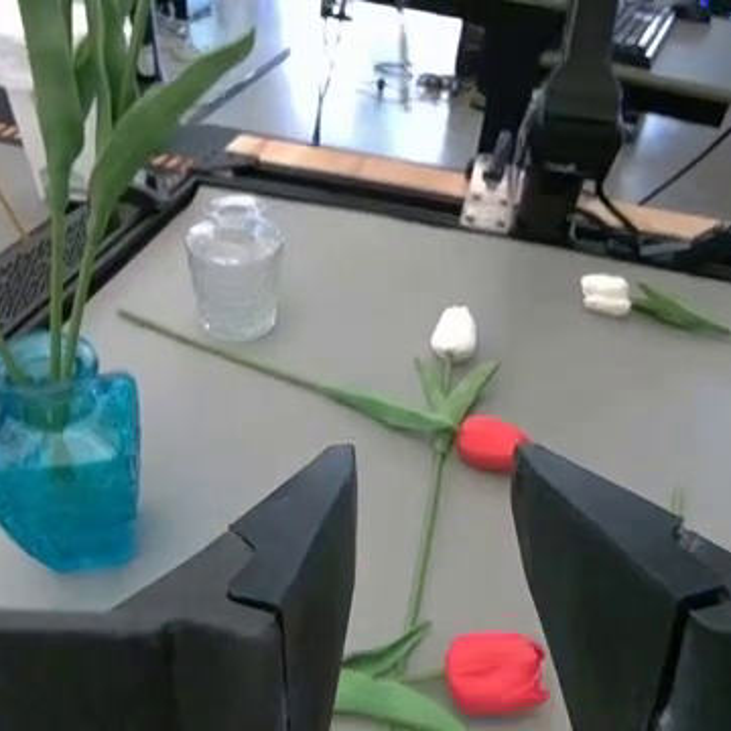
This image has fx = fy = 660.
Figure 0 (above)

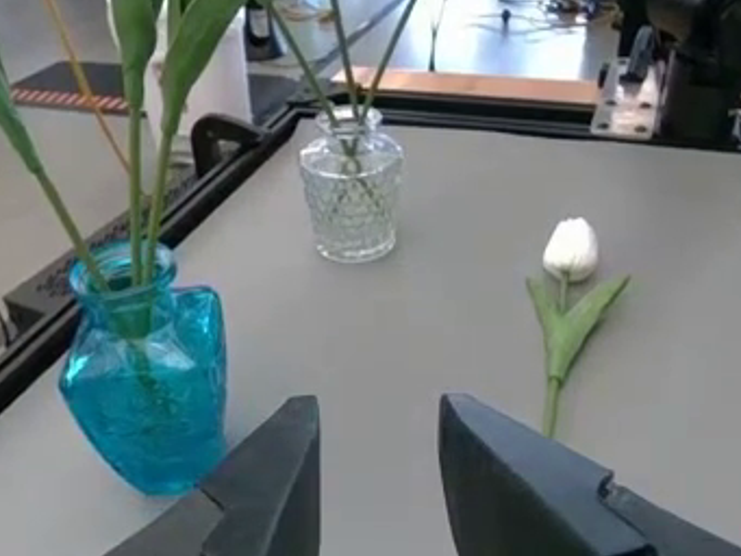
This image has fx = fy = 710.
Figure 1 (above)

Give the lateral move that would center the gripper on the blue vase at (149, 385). Left 8.1cm
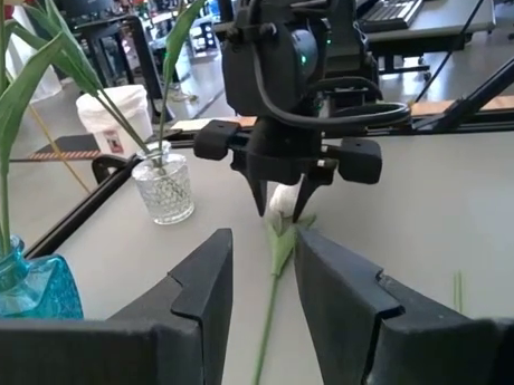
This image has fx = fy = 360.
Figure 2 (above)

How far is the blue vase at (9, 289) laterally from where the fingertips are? Left 17.2cm
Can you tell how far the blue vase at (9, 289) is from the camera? Around 26.3cm
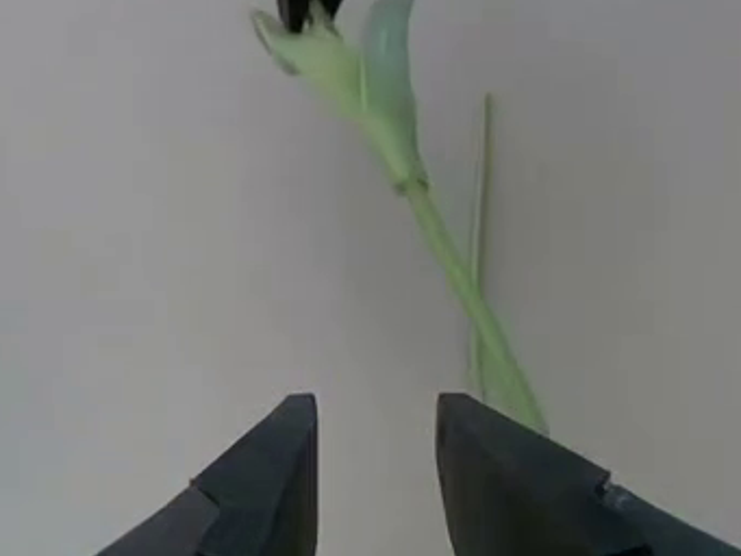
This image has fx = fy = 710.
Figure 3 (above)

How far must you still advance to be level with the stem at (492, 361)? Around 17.5cm
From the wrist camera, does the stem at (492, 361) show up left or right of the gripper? Right
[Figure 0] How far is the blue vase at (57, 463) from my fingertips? Around 23.5cm
